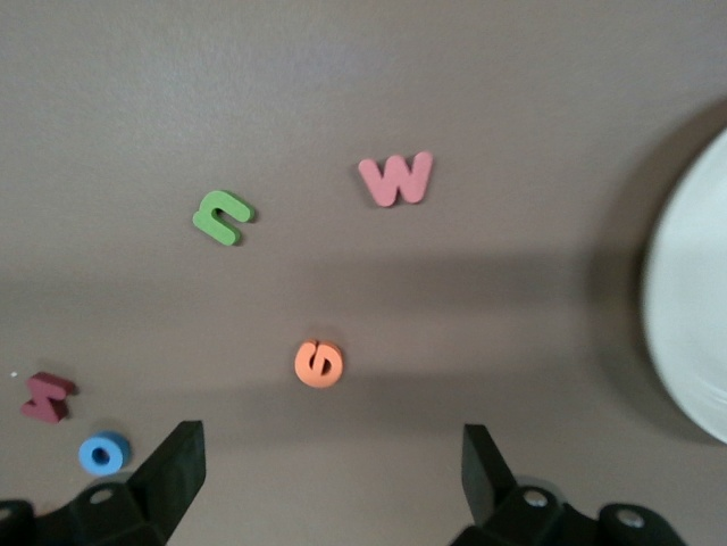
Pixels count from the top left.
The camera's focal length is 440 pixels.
Question: how far are the fingertips from the beige plate at column 693, row 308? Use a full sentence.
Answer: From the fingertips, the distance to the beige plate at column 693, row 308 comes to 7.8 inches.

